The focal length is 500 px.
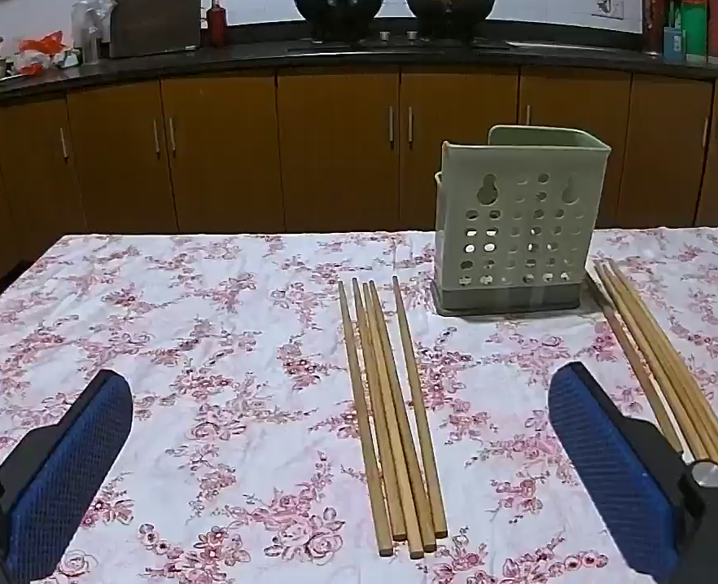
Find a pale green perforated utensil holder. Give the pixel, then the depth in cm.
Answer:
(518, 232), 37.7 cm

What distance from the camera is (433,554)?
0.22 m

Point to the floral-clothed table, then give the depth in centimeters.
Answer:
(195, 512), 24.4 centimeters

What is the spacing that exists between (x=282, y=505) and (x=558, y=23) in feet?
7.11

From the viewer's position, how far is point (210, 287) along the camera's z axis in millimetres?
450

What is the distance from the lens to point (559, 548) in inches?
8.64

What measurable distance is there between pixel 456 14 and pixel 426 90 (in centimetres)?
34.2

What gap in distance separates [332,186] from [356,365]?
1.29 metres

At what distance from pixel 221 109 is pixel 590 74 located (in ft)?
3.92

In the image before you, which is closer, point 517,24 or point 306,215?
point 306,215

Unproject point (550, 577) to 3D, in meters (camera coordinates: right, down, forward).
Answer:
(0.093, 0.142, 0.205)

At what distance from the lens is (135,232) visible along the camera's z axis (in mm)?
1664

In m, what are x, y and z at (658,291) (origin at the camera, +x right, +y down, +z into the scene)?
(0.291, 0.008, 0.429)

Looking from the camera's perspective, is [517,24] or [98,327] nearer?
[98,327]

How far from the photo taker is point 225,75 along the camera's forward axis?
139.6 centimetres

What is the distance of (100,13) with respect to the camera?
1673 millimetres

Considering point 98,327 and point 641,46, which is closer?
point 98,327

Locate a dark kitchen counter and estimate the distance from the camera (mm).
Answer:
[425,48], 1437 mm

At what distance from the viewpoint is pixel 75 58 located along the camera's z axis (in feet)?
5.79

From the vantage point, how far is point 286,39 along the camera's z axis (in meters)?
1.82
